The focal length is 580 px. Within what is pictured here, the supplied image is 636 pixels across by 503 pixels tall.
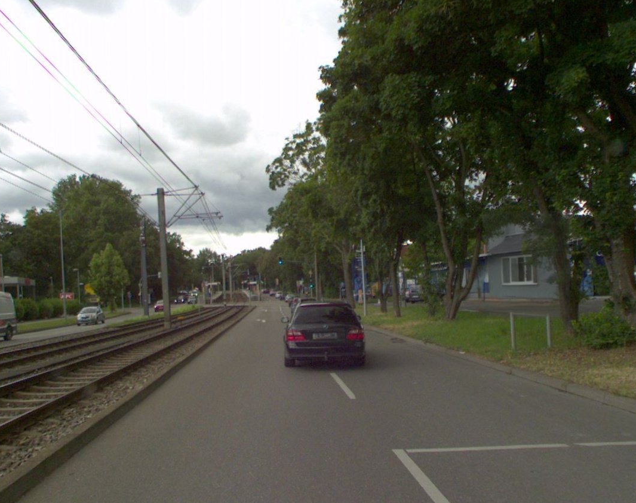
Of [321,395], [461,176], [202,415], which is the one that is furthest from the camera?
[461,176]

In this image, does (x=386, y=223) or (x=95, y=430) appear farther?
(x=386, y=223)

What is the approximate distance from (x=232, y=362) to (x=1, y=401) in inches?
235

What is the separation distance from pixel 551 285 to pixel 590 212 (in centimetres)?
229

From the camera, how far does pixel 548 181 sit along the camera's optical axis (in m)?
11.4

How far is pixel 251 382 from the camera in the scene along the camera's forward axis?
10412 mm

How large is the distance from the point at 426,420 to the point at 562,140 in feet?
21.5

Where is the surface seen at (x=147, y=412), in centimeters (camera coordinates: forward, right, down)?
(759, -235, 217)

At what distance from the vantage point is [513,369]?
36.6ft

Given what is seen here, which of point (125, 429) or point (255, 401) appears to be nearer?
point (125, 429)

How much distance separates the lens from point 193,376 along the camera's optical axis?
11146mm

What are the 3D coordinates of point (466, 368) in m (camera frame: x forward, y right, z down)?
(11.88, 2.96, 2.37)

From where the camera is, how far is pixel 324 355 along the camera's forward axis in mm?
11587

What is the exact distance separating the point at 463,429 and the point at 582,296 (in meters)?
7.66

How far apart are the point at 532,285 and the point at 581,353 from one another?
1852mm

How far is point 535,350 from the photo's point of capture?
12179mm

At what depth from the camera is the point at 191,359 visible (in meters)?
14.1

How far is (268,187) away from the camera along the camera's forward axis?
4724 centimetres

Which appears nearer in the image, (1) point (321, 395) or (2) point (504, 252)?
(1) point (321, 395)

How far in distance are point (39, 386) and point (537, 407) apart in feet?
27.2

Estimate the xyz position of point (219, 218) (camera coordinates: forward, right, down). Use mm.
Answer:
(31730, -5536, -1746)

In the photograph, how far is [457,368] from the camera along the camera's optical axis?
12.1 metres

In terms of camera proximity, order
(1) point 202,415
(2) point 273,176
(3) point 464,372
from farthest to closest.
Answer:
(2) point 273,176 → (3) point 464,372 → (1) point 202,415
